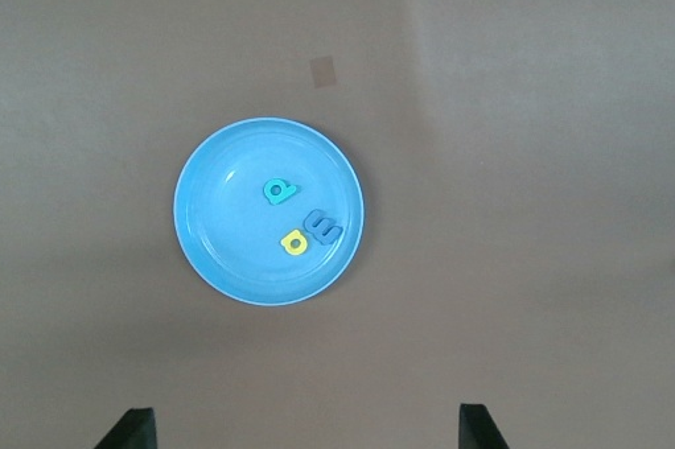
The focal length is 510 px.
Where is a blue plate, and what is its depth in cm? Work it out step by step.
Location: (212, 243)
Edges: (173, 211), (363, 211)
Size in pixels = 363 - 173 = 190 px
True size: about 19.9 cm
Distance = focal length * true size / size in pixels = 510 * 19.9 / 190 = 53.4 cm
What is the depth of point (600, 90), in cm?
54.1
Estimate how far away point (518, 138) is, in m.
0.55
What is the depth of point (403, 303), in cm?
57.5
